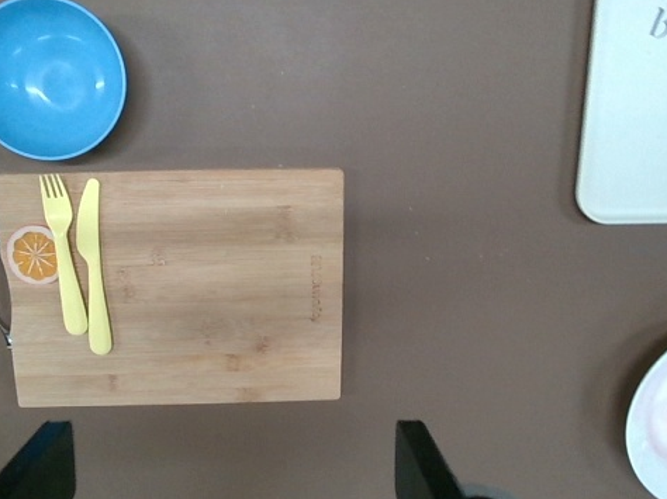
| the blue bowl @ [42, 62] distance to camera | 0.491m |
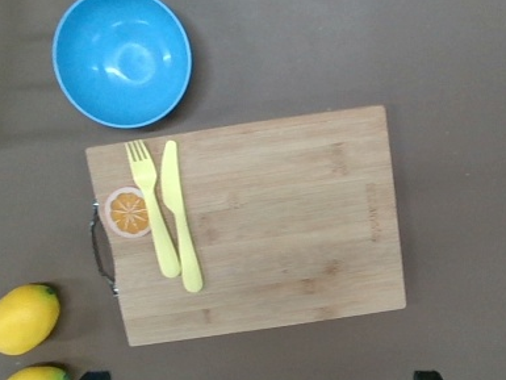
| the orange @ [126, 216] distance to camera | 0.565m |
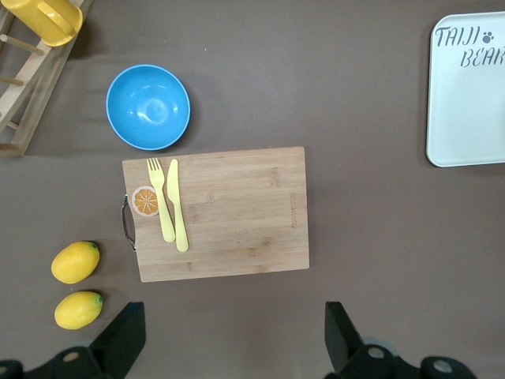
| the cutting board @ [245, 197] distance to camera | 0.567m |
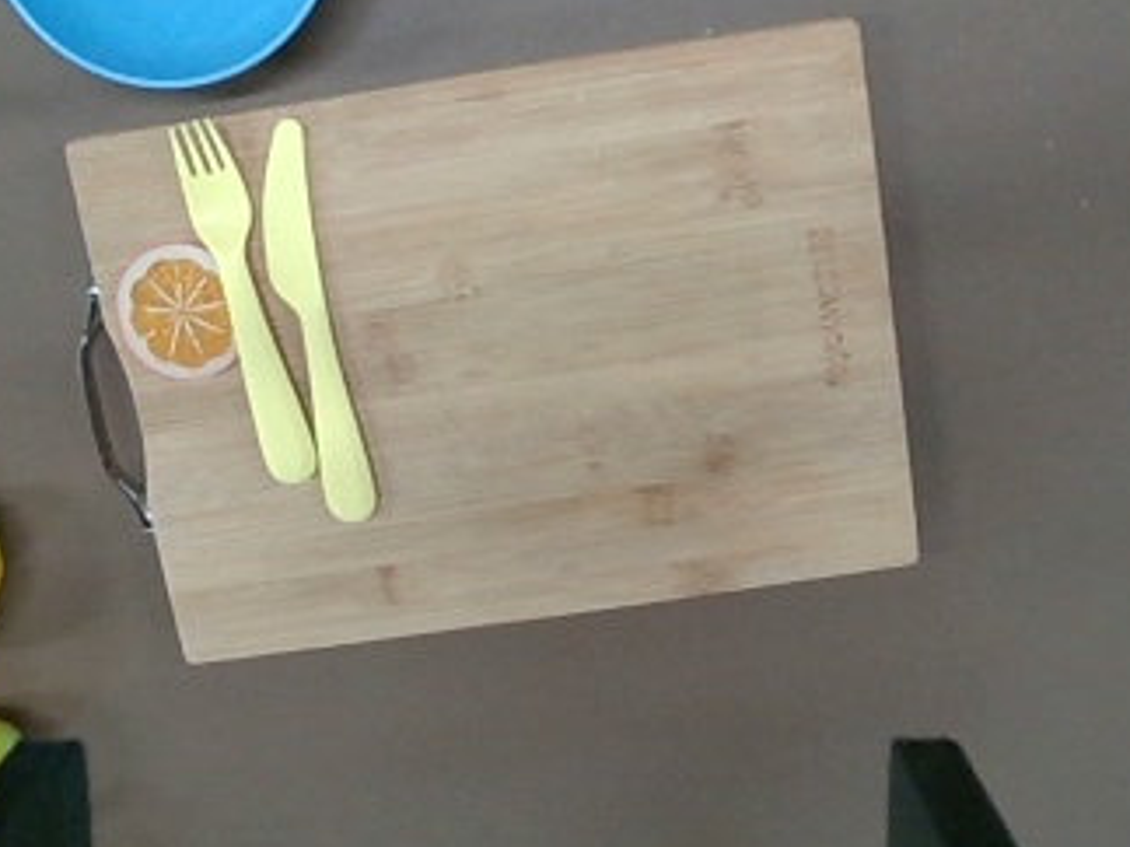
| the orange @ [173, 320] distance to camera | 0.570m |
